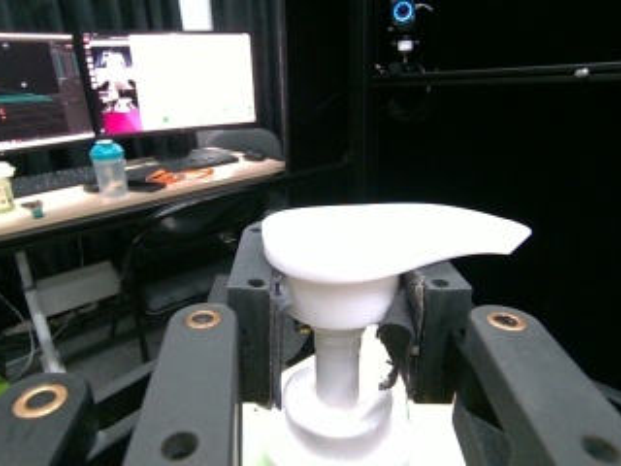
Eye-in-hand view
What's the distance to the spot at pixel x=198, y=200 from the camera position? roughly 1.09 meters
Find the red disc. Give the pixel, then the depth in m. This image doesn't seem to have a red disc in it.
